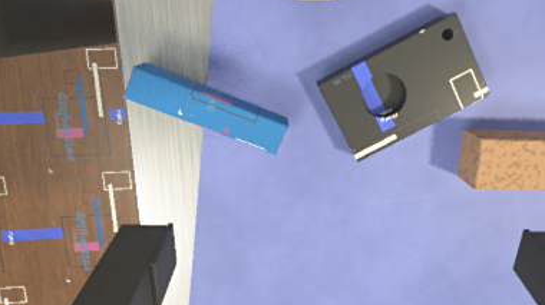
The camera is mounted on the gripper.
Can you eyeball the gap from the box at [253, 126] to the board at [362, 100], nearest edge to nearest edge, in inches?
approximately 0.9 inches
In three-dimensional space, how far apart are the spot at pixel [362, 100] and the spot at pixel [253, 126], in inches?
approximately 2.4 inches
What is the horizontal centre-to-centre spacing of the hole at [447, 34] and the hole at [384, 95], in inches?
approximately 1.8 inches
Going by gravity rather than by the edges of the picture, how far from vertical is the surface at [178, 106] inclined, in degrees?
approximately 90 deg
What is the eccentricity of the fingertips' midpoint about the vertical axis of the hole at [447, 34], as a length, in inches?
approximately 3.6 inches
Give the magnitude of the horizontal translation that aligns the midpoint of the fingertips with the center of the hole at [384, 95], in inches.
approximately 1.8 inches
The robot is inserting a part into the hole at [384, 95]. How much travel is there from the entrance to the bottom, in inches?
approximately 0.3 inches
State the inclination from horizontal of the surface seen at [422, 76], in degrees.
approximately 0 deg
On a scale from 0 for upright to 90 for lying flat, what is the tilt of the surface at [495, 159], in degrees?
approximately 90 deg
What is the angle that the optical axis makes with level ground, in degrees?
approximately 72 deg
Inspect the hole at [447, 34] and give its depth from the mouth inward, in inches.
approximately 0.3 inches
